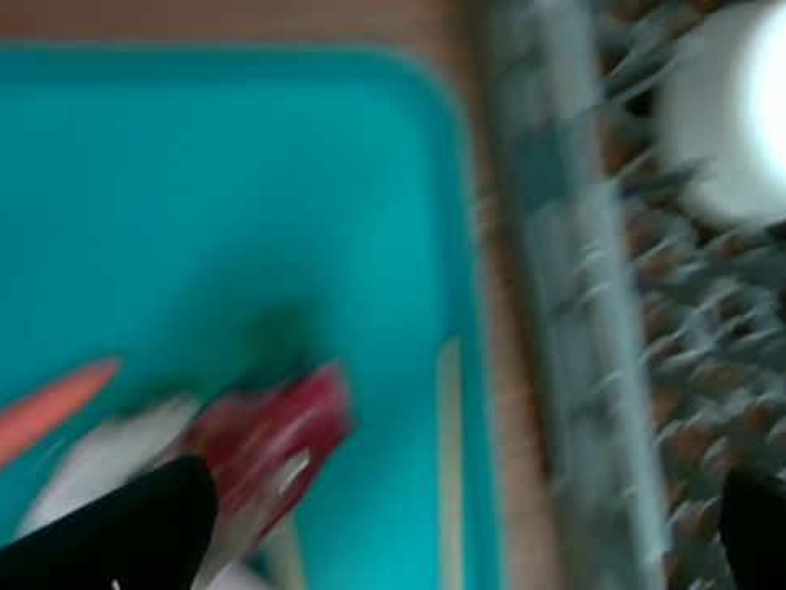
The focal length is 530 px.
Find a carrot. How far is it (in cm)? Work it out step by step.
Pixel: (27, 435)
Edges: (8, 405), (35, 440)
Apparent span = sqrt((35 - 8)^2 + (440 - 405)^2) = 44 px
Actual span: about 1.9 cm
Distance from the camera = focal length * actual span / apparent span = 530 * 1.9 / 44 = 22.9 cm
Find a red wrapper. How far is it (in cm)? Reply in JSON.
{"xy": [280, 451], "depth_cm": 24.2}
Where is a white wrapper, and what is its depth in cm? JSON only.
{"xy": [108, 476], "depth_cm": 23.3}
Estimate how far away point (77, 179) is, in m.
0.247
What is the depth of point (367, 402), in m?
0.289
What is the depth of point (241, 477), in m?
0.240
